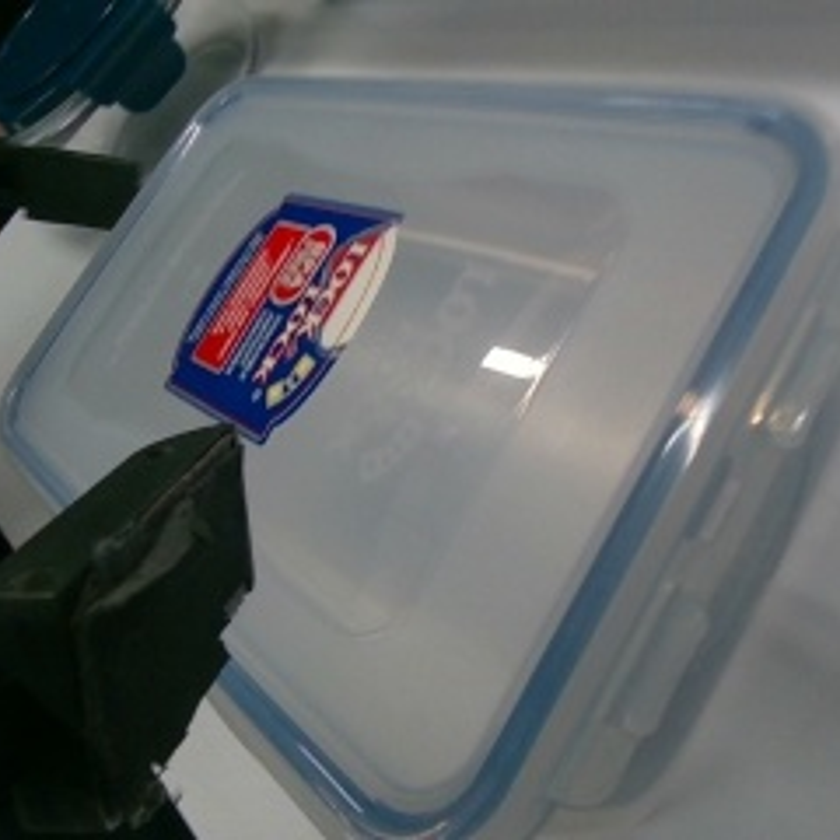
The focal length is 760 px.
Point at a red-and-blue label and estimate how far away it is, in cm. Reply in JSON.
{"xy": [295, 288], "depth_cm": 15.3}
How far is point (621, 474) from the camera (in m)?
0.099
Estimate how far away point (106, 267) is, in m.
0.208
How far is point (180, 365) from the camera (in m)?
0.165
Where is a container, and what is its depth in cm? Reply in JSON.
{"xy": [502, 288], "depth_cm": 12.3}
